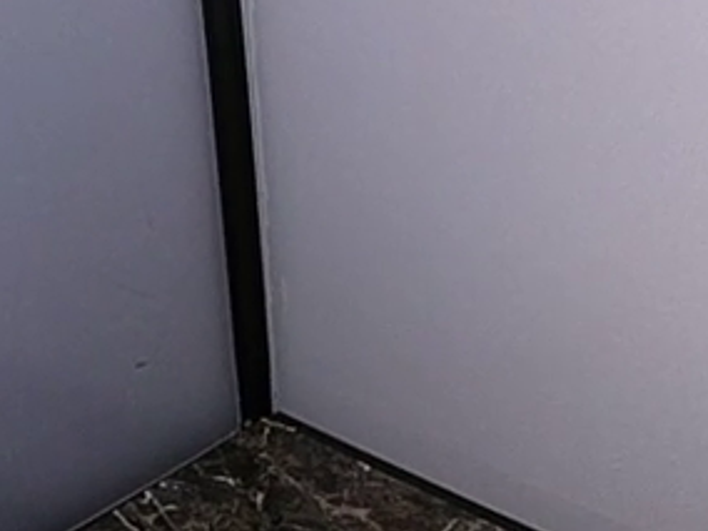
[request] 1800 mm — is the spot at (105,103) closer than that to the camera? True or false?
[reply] true
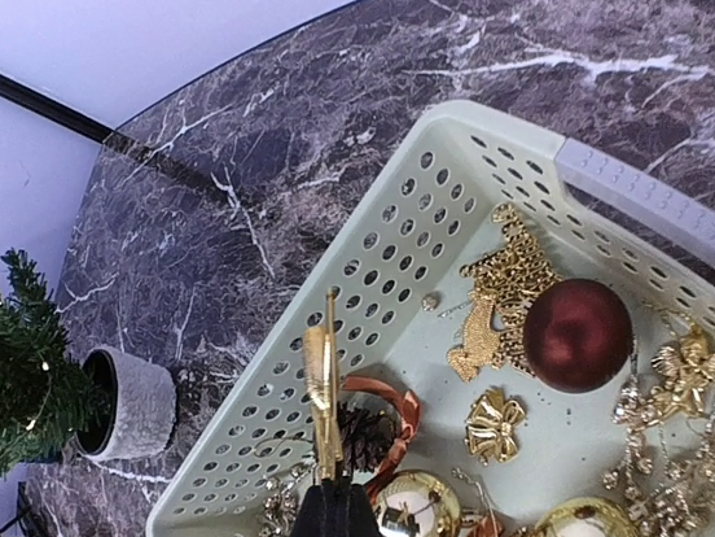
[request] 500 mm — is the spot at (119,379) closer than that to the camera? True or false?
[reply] true
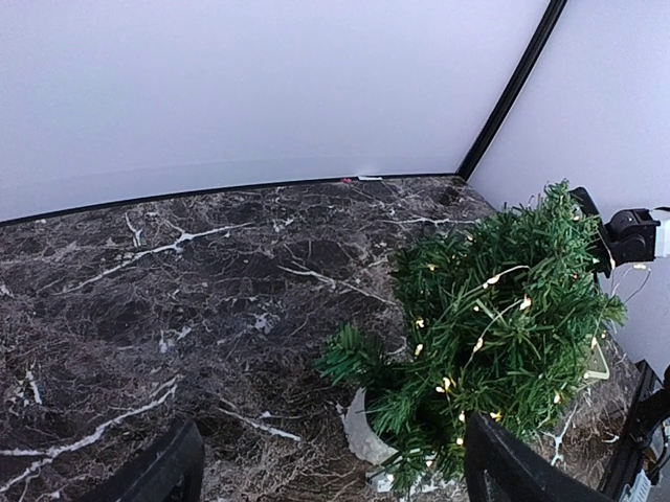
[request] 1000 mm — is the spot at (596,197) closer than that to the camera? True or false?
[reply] true
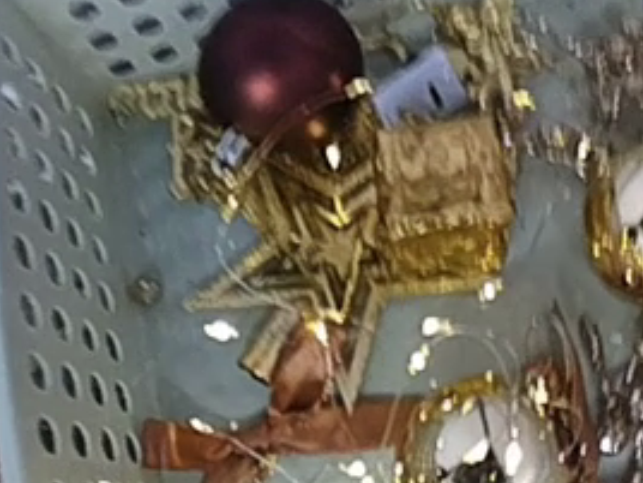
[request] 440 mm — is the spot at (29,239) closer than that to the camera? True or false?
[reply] true
